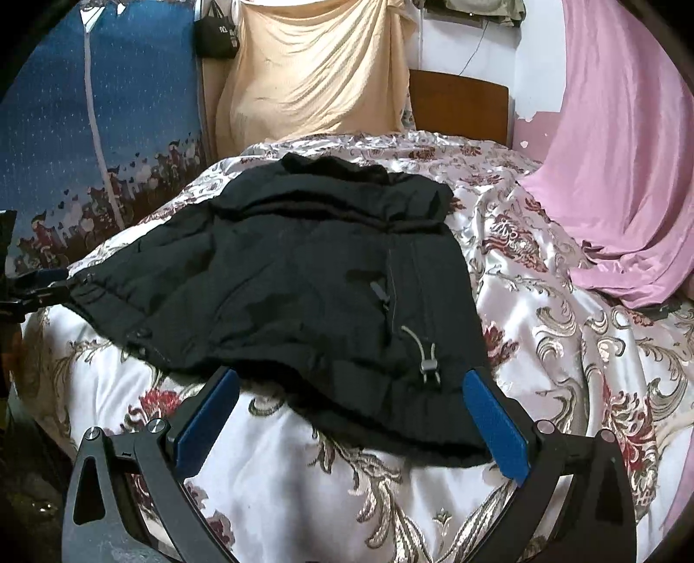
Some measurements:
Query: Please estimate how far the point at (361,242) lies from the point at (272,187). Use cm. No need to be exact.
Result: My estimate is 24 centimetres.
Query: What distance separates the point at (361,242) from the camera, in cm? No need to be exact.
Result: 35 centimetres from the camera.
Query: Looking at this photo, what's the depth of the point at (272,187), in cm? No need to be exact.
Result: It's about 47 centimetres away.
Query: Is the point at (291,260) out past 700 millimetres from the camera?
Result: no
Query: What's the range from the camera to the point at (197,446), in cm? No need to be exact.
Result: That's 7 centimetres.
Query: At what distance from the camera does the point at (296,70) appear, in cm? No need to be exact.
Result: Somewhere near 120 centimetres.
